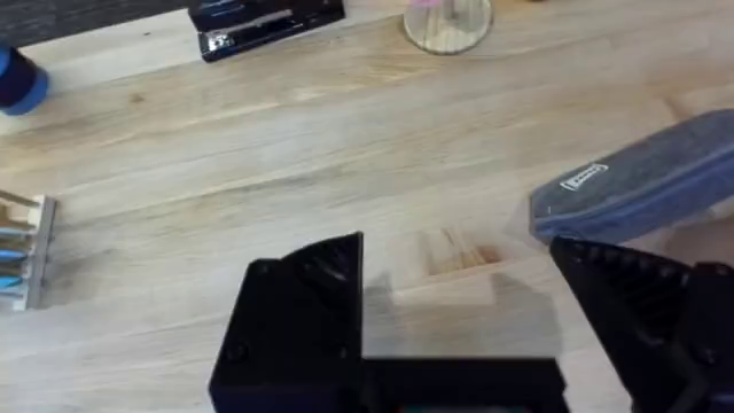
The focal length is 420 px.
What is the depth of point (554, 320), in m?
0.389
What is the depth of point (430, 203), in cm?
43.7
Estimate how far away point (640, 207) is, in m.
0.324
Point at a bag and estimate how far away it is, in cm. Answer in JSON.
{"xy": [642, 182], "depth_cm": 32.7}
